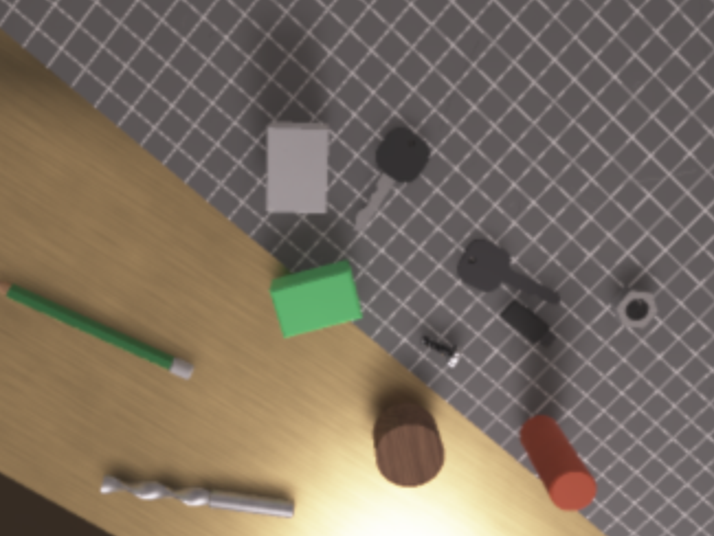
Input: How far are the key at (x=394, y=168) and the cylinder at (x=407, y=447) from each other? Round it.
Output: roughly 14 cm
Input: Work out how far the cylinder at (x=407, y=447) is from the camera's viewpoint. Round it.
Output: roughly 42 cm
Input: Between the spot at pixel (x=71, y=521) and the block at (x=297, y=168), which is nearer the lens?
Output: the block at (x=297, y=168)
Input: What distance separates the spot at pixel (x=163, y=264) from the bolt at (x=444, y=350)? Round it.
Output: roughly 15 cm
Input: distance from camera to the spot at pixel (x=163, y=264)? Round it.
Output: roughly 42 cm
